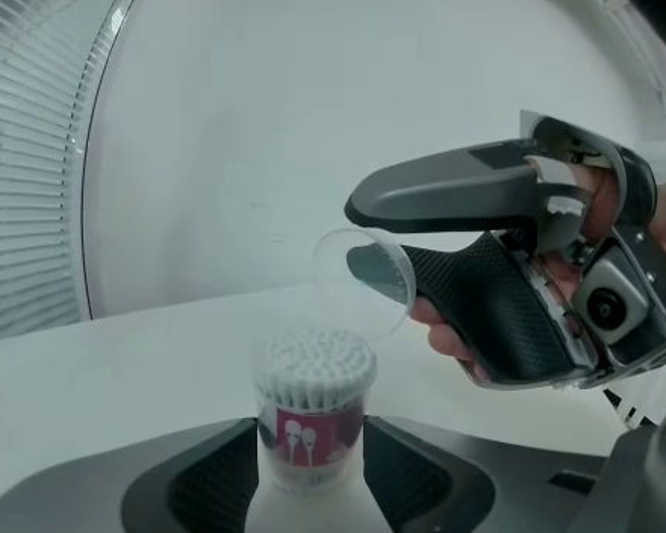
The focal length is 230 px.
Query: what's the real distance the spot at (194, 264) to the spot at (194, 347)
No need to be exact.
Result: approx. 0.48 metres
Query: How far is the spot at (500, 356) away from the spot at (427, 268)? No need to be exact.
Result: approx. 0.05 metres
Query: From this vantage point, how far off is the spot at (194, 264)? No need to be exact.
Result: approx. 0.61 metres
